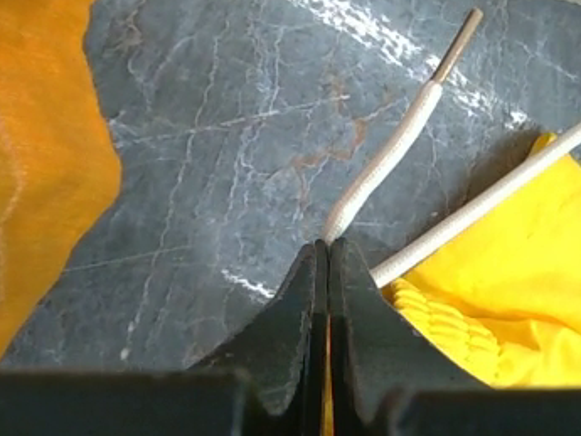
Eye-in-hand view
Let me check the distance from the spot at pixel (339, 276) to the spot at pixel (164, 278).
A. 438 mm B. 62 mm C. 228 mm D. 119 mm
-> D
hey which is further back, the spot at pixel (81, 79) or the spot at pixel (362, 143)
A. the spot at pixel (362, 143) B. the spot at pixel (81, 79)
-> A
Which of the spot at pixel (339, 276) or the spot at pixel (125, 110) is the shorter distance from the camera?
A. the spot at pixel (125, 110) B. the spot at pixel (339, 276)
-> B
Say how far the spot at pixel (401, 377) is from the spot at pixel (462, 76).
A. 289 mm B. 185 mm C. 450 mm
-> B
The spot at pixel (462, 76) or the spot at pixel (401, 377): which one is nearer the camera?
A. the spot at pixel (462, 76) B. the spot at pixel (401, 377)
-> B
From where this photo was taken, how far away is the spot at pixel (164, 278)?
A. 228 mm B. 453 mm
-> A
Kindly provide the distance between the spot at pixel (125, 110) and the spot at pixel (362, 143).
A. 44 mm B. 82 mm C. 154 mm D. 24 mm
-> B
